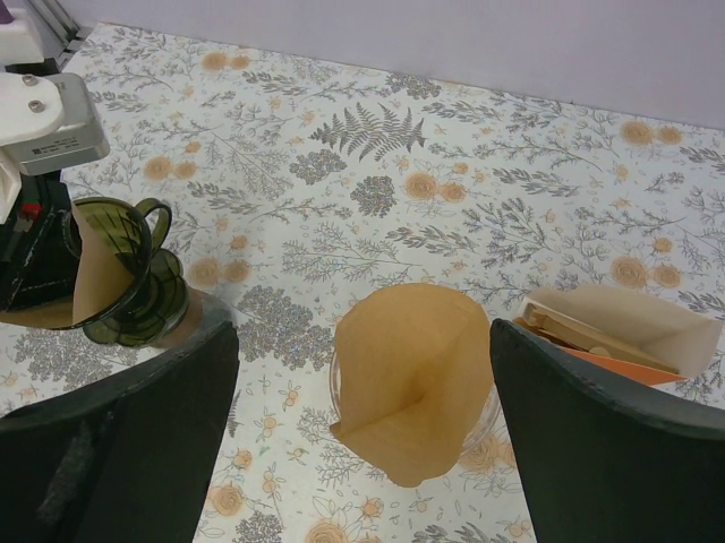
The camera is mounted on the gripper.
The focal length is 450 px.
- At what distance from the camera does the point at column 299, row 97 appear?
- About 63.6 cm
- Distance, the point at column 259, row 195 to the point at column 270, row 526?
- About 38.2 cm
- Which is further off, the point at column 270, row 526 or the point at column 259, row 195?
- The point at column 259, row 195
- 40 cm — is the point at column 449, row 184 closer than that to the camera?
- No
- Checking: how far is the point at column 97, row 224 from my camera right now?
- About 32.7 cm
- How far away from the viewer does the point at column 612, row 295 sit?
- About 39.0 cm
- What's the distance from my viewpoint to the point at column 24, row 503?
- About 5.9 cm
